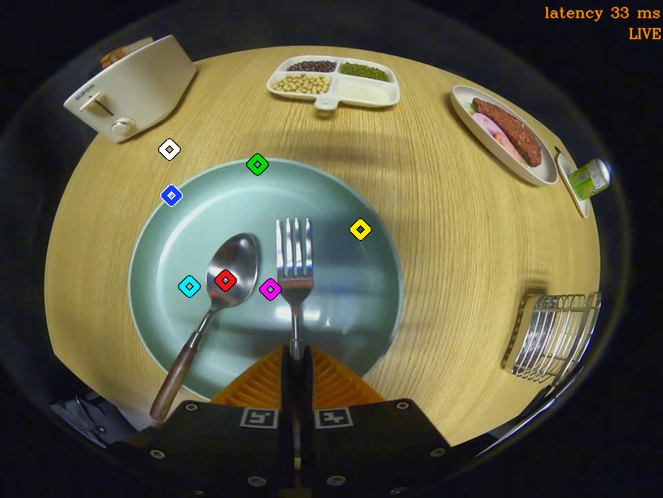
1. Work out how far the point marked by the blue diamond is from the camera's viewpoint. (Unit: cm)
14.9
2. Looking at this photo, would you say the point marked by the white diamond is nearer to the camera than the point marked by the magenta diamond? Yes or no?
No.
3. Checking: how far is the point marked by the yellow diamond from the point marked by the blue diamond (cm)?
15.7
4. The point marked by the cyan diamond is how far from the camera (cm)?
16.1
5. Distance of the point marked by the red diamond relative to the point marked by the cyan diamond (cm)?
4.0
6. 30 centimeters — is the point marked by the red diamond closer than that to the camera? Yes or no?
Yes.
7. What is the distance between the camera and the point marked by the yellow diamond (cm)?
16.4
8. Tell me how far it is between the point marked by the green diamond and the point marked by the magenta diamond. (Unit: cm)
11.3
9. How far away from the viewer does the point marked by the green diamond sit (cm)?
15.8
